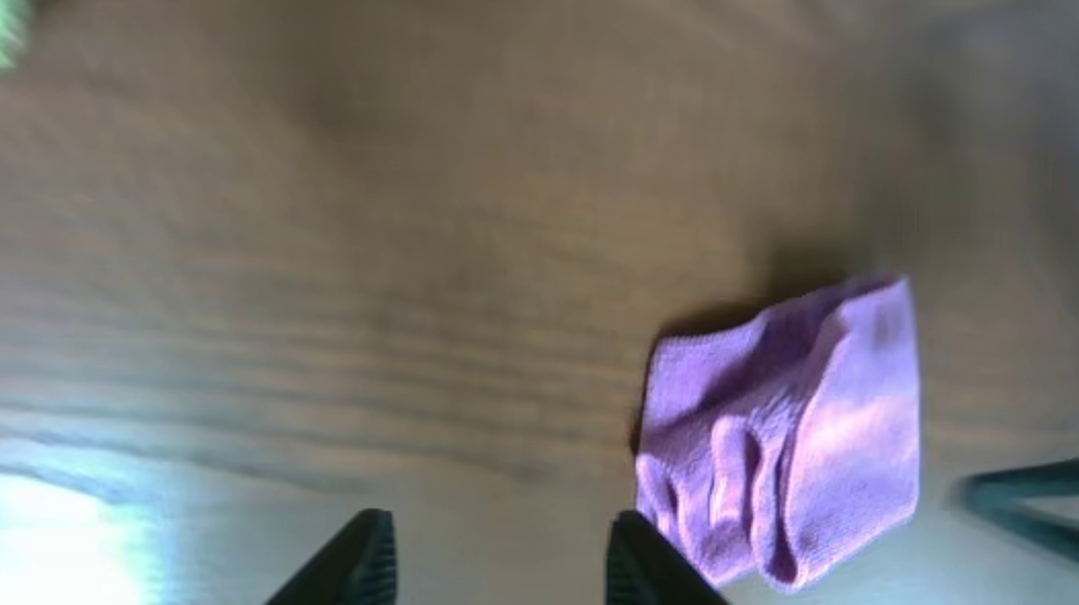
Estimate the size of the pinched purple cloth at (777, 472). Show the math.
Real span ~ 13.3 cm
Endpoints: (777, 306), (777, 585)
Apparent span = 585 - 306 = 279 px
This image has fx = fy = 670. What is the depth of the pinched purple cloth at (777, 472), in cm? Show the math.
Depth = focal length * real span / apparent span = 670 * 13.3 / 279 = 31.9 cm
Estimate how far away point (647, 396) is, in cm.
31.8
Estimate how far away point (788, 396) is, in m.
0.31
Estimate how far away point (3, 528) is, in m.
0.22
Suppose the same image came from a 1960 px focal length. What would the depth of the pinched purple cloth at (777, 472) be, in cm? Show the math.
Depth = focal length * real span / apparent span = 1960 * 13.3 / 279 = 93.4 cm
